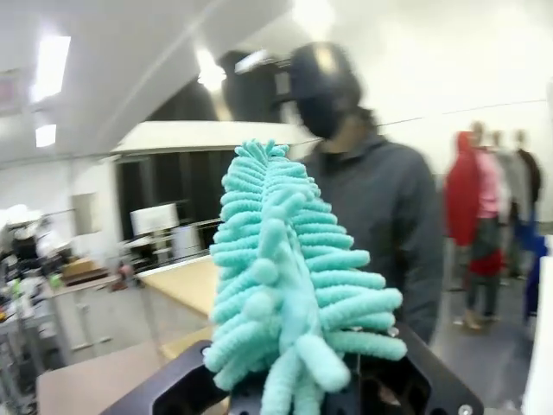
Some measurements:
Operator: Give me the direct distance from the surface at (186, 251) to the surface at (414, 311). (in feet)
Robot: 16.5 feet
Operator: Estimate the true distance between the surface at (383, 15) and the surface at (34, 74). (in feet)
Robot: 17.1 feet
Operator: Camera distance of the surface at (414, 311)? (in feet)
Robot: 2.1 feet
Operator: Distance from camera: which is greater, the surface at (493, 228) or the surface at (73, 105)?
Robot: the surface at (73, 105)
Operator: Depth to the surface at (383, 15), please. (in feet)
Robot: 14.5 feet
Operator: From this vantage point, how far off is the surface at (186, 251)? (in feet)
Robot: 17.4 feet
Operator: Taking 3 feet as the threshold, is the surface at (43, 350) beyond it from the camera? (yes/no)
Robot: yes
